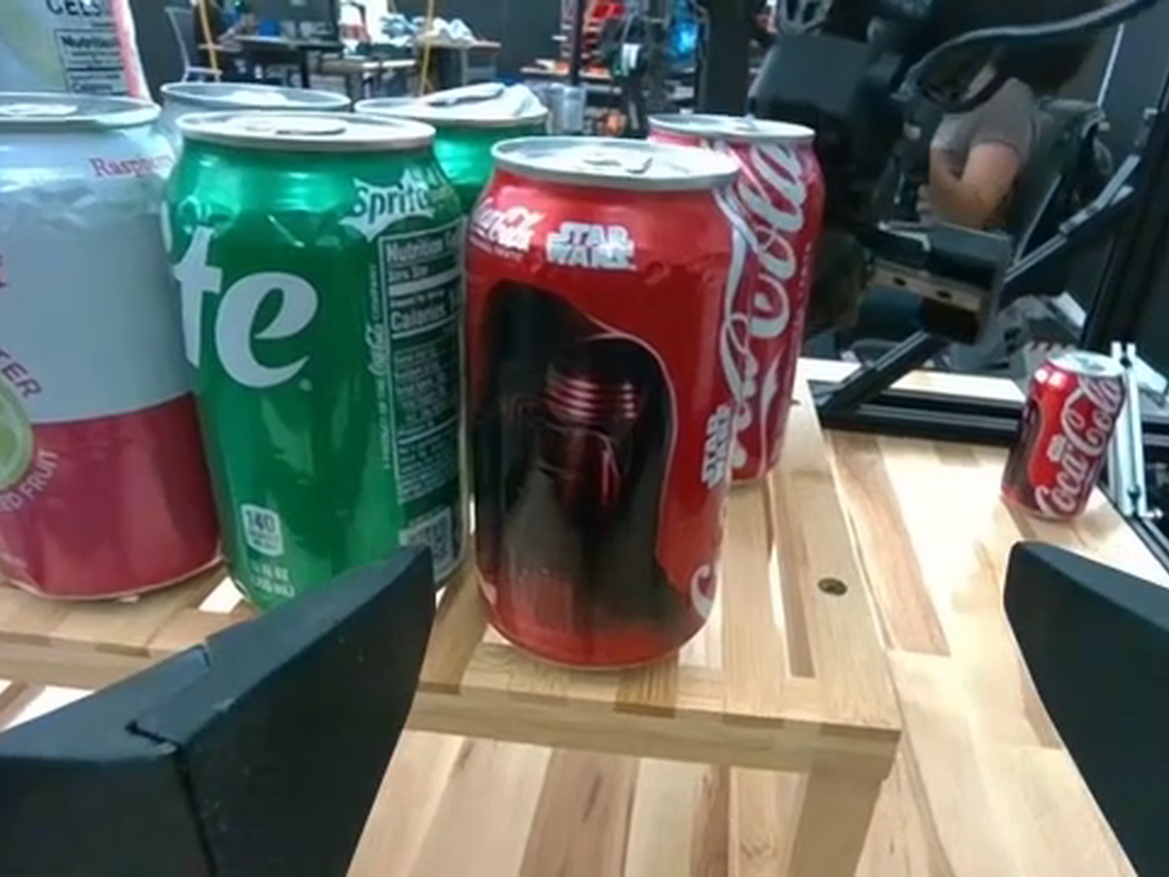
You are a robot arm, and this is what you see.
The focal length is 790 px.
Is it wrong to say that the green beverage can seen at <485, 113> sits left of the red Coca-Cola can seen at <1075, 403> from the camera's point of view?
no
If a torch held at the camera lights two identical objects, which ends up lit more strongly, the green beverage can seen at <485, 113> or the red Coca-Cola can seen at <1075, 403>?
the green beverage can
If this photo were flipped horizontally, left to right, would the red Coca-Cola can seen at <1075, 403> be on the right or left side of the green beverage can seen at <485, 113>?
left
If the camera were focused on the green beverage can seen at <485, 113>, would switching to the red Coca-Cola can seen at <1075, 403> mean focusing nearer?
no
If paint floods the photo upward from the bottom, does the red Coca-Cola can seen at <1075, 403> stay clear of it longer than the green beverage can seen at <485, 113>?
no
